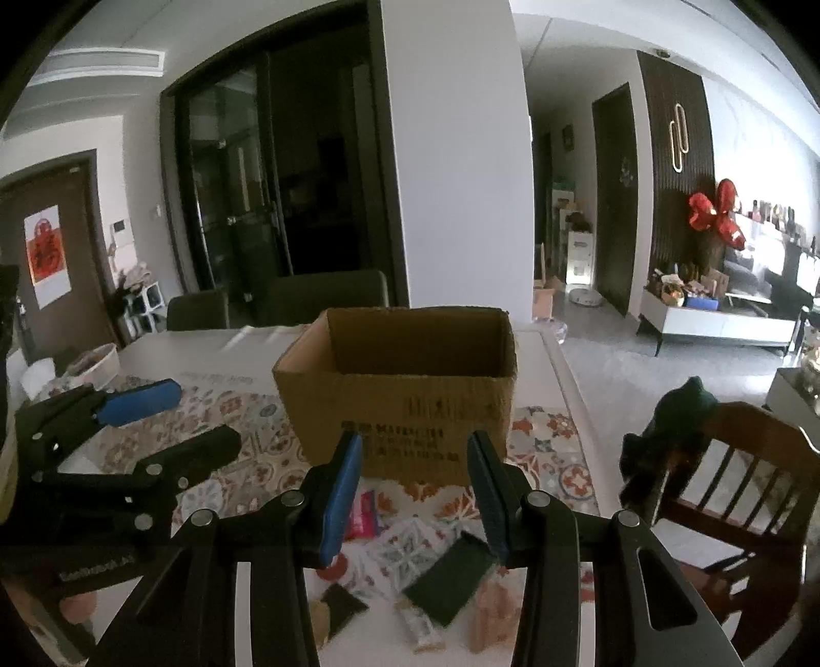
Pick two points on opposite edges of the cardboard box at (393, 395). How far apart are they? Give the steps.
Physical size ≈ 20.2 cm
Edge pixels: (391, 479), (396, 308)
Apparent size = √((396 − 391)² + (479 − 308)²) = 171 px
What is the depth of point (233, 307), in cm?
184.5
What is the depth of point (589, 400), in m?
1.503
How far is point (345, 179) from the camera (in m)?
1.434
